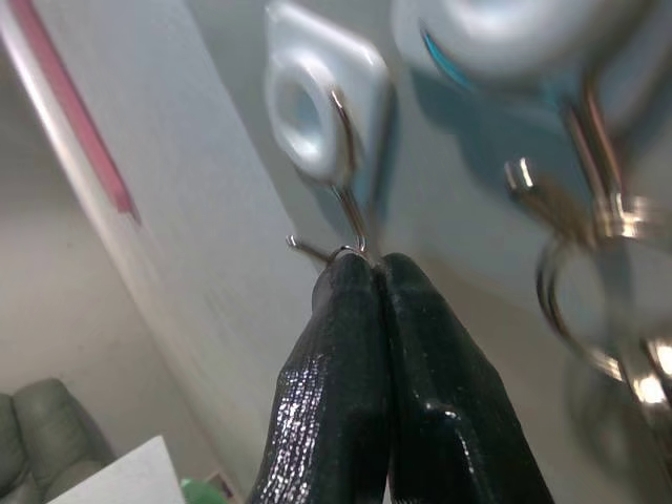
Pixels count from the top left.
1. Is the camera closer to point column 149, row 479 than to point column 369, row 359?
No.
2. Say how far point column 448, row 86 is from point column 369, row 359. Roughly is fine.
0.05 metres.
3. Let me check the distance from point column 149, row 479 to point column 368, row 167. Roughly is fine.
0.92 metres.
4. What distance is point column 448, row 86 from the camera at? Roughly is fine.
0.08 metres.
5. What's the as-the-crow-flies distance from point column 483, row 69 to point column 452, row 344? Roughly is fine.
0.04 metres.
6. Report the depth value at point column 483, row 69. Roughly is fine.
0.06 metres.
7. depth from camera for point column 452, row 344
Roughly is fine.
0.07 metres.
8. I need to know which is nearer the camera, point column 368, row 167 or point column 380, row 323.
Point column 380, row 323.
